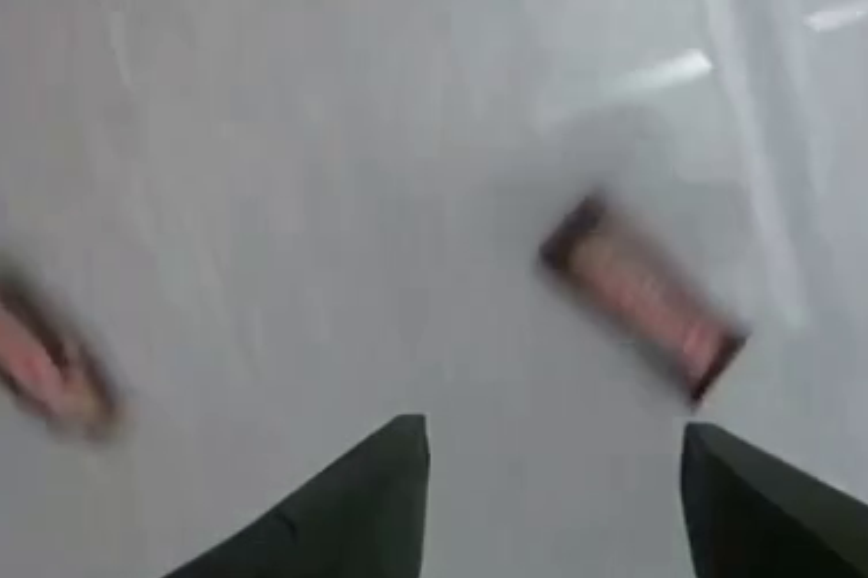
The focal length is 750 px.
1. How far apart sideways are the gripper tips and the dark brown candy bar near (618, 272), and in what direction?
Right 3.7 cm
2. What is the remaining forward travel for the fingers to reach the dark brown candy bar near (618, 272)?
Approximately 17.4 cm
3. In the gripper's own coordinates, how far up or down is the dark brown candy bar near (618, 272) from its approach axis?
Down 2.7 cm
